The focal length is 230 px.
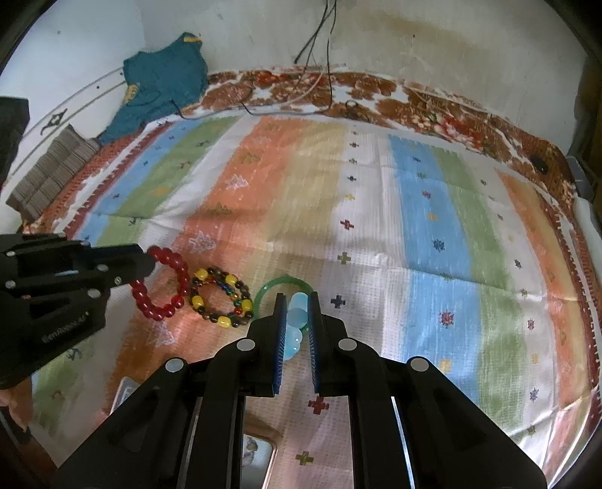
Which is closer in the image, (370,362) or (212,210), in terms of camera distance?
(370,362)

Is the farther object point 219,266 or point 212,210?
point 212,210

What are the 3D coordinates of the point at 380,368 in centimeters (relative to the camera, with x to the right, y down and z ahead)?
(2.7, 4.1, 6.6)

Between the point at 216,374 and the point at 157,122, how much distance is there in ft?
2.632

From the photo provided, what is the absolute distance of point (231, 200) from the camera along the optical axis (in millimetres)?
349

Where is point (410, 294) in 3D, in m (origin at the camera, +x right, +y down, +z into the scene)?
(0.132, 0.058, 0.250)

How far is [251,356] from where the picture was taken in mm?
73

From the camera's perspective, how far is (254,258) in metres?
0.287

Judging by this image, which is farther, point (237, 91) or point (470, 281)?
point (237, 91)

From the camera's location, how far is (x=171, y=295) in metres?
0.250

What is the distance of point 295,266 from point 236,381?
0.220 meters

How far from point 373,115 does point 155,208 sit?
1.930ft

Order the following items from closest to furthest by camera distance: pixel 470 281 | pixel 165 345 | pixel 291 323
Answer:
pixel 291 323, pixel 165 345, pixel 470 281

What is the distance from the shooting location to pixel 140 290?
5.42 inches

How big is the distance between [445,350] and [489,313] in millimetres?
98

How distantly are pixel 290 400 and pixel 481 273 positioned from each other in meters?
0.313

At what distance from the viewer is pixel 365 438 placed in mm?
40

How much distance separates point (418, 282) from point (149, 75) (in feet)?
3.727

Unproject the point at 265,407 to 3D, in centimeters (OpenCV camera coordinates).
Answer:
(-3.4, 15.9, 18.5)

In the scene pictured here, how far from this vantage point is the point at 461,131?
1.756 feet

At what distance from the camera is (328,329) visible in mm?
91

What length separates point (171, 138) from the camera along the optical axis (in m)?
0.498

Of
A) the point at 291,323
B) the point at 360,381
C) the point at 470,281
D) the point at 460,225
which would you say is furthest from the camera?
the point at 460,225
